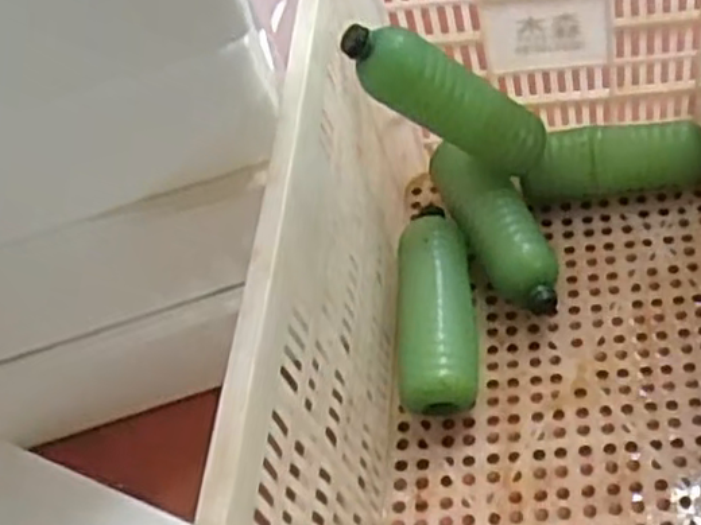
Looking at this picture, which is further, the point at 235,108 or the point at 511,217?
the point at 511,217

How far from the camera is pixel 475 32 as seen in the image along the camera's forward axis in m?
0.860

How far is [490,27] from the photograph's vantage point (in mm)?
856

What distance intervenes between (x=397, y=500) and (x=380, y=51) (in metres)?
0.406

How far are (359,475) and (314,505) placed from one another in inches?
3.95

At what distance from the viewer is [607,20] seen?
0.831 meters

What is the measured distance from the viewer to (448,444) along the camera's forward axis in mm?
814

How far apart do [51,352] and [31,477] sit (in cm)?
11.4

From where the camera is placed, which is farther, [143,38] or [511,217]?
[511,217]

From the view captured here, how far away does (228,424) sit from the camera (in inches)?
21.34

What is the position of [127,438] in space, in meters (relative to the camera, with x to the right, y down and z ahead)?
(-0.201, 0.168, 0.900)

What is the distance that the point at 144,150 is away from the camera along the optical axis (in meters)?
0.756

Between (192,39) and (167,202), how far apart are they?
0.499ft

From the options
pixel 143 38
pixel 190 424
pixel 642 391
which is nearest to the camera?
pixel 143 38

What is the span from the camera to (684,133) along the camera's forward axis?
0.883 metres

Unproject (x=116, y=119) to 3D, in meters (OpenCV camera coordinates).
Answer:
(-0.171, -0.110, 0.744)

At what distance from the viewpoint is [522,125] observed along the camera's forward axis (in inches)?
34.24

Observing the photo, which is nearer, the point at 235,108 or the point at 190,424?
the point at 235,108

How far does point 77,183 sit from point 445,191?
1.121ft

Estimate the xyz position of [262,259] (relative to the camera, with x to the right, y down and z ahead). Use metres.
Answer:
(-0.053, -0.002, 0.610)

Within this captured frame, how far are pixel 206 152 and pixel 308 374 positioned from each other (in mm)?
220

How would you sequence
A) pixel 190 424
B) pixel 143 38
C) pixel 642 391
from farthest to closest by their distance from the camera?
pixel 190 424
pixel 642 391
pixel 143 38

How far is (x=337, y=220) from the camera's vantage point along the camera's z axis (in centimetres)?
74.9
